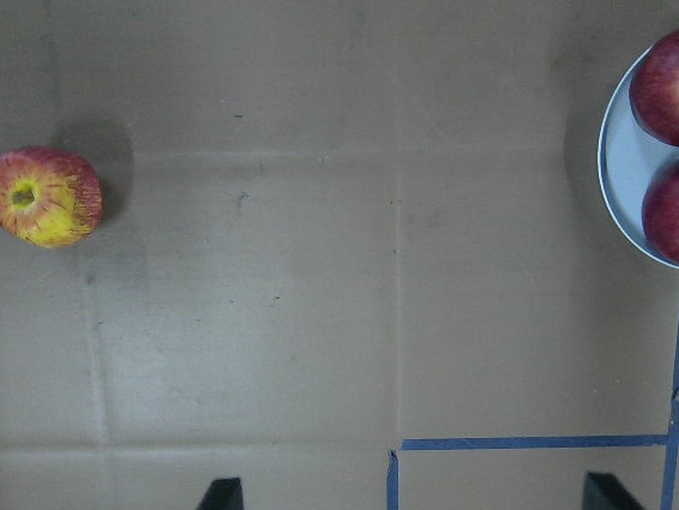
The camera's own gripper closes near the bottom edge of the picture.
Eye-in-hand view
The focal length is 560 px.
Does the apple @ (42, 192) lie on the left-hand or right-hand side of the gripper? Left!
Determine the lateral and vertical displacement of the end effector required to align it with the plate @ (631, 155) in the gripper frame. You'd move 18.5 cm right and 12.8 cm up.
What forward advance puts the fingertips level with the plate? Still 27.4 cm.
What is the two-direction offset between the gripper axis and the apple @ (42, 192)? It's 22.9 cm left and 9.7 cm up.
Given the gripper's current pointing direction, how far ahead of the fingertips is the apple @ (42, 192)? Still 22.0 cm.
